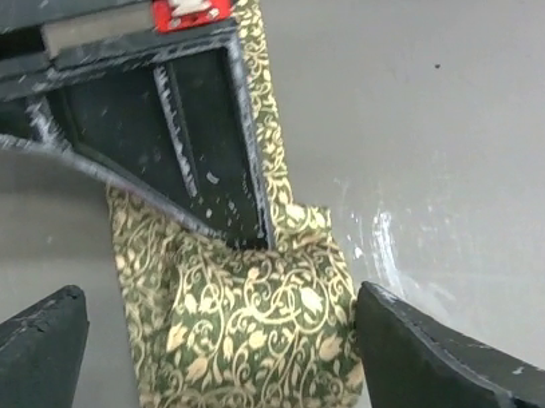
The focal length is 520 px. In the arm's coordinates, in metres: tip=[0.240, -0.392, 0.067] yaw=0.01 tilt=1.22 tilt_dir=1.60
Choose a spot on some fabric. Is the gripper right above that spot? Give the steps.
Fabric: pixel (237, 331)
Going straight down, the gripper lands at: (219, 298)
Offset right in the picture ≈ 0.005 m
Offset up in the picture ≈ -0.009 m
Picture right, in the arm's axes = (cos(yaw), sin(yaw)) = (cos(0.01), sin(0.01)) = (1.000, 0.010)
Picture up, in the arm's axes = (-sin(yaw), cos(yaw)) = (-0.010, 1.000)
Move = offset right × picture right + offset up × picture up = 0.005 × (1.000, 0.010) + (-0.009) × (-0.010, 1.000) = (0.005, -0.009) m
Goal = tip + move = (0.240, -0.392) + (0.005, -0.009) = (0.245, -0.401) m
Length of the move = √(0.005² + (-0.009)²) = 0.010 m
Lined up (within 0.02 m)? 0.010 < 0.02, so yes
